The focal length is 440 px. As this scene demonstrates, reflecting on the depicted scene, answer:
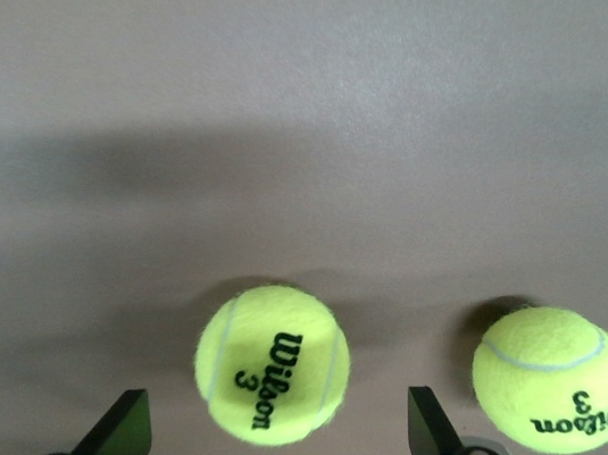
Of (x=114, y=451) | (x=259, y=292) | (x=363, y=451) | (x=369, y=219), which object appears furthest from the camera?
(x=363, y=451)

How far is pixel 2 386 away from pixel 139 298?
8.5cm

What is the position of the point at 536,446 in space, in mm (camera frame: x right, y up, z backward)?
(104, -98, -190)

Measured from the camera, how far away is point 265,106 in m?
0.197

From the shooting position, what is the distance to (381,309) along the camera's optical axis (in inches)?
8.86

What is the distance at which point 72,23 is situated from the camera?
184 millimetres

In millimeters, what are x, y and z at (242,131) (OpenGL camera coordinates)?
(-28, 43, -199)

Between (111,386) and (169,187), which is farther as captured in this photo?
(111,386)

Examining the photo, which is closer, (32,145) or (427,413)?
(427,413)

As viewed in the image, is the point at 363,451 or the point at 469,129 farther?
the point at 363,451

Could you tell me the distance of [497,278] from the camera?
0.742 feet

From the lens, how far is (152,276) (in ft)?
0.694

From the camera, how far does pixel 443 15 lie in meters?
0.194

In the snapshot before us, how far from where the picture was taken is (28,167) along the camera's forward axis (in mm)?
196

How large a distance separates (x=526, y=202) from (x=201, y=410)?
0.652 ft

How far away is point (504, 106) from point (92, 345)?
0.757 feet

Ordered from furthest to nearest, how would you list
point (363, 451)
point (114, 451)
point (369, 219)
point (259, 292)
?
1. point (363, 451)
2. point (369, 219)
3. point (259, 292)
4. point (114, 451)

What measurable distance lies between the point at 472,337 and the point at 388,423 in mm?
67

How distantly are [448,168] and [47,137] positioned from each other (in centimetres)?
18.3

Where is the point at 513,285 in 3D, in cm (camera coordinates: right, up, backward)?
(11.0, -3.0, -22.8)

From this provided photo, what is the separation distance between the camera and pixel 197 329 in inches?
8.64

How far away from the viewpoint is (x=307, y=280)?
21.8 cm

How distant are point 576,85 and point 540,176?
0.146 feet
